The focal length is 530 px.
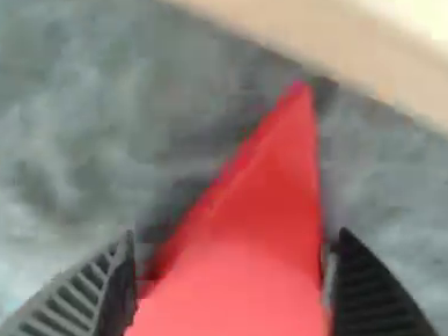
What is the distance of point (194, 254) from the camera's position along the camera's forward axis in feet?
0.387

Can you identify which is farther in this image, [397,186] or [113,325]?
[397,186]

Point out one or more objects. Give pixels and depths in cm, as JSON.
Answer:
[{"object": "wooden tray", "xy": [284, 31], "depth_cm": 10.1}, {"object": "red triangle", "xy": [243, 309], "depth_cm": 12.9}]

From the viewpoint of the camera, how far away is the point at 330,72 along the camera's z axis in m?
0.113

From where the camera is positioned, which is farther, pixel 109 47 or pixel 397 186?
pixel 397 186

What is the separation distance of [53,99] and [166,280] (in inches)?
1.89

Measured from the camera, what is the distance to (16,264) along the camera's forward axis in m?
0.120

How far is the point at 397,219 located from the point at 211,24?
0.215 ft

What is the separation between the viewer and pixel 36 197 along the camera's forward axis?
112 mm

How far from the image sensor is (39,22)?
0.095 meters

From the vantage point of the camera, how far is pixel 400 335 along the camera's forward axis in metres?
0.094

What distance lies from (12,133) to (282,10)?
58 mm

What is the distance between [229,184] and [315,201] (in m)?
0.020

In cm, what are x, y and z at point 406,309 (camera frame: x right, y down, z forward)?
(3.4, 2.7, 10.1)

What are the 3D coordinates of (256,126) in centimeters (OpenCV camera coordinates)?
(0.7, -0.9, 11.4)

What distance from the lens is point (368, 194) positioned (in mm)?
125

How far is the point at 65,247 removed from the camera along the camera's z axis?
0.395ft
